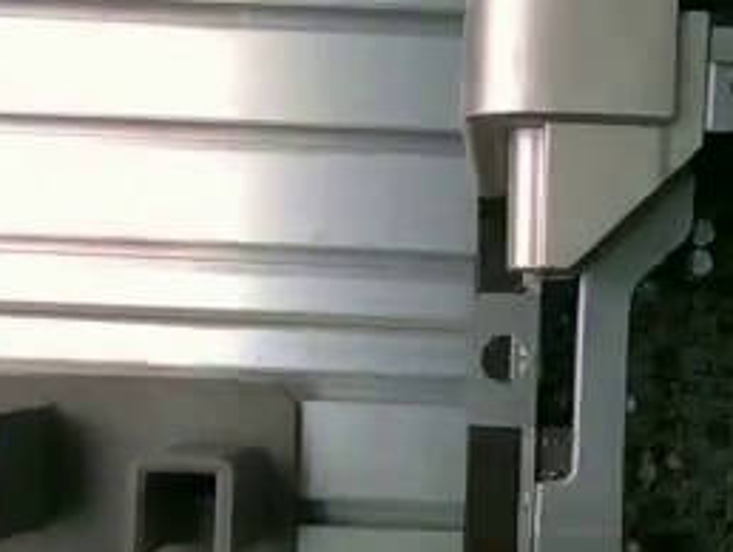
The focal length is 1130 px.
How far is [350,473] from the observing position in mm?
364

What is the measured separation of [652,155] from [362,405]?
188mm

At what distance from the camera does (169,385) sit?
368mm

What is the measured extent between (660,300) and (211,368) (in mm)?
144

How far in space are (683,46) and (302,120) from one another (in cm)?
19.5

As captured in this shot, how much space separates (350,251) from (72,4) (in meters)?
0.123

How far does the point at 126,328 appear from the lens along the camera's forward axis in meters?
0.376

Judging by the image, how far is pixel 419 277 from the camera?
36.6 centimetres

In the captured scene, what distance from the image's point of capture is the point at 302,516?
0.364m

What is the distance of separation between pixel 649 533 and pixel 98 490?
0.172 metres

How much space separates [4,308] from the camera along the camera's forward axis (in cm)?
38.2

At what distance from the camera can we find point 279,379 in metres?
0.367

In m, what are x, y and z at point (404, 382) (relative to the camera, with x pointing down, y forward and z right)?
(0.034, 0.364, 0.013)

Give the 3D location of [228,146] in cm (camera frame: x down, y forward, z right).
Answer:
(-4.2, 37.6, -4.4)

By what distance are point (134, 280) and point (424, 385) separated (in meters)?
0.100

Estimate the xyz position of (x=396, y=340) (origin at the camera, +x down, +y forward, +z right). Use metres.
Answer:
(0.021, 0.366, 0.010)

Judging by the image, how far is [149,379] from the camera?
0.369m

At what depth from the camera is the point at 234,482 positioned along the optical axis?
0.323 m
